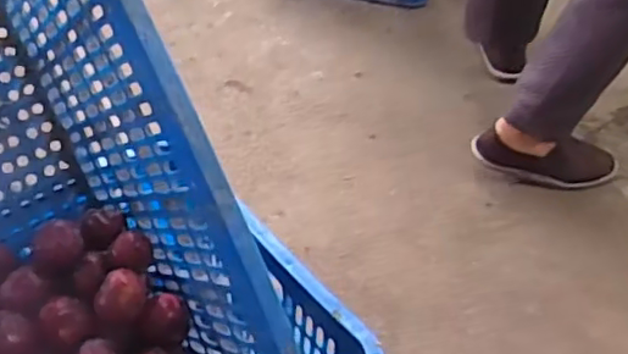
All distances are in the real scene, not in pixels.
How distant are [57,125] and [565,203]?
0.839m

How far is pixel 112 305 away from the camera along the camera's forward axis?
624 millimetres

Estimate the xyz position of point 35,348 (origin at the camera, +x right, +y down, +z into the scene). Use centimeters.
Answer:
(-24.7, 15.1, 61.8)

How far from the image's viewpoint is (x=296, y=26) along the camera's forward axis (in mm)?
1513

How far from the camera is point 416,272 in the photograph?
110.9 centimetres

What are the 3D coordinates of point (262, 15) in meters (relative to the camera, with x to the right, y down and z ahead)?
(-0.113, -0.349, 1.523)

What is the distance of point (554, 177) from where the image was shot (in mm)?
1234

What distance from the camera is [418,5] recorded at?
1.546 meters

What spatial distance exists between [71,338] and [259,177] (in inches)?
24.83

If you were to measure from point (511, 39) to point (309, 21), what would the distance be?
428mm

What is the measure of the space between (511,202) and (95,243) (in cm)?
75.8

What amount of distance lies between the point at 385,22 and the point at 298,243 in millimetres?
588

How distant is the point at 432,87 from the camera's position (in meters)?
1.372

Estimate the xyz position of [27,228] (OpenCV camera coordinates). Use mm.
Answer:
(-301, 54, 723)

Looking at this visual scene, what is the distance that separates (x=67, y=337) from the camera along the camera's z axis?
627 mm

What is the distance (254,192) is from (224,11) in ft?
1.609

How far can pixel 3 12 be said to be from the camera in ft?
2.334

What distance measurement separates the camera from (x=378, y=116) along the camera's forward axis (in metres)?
1.389
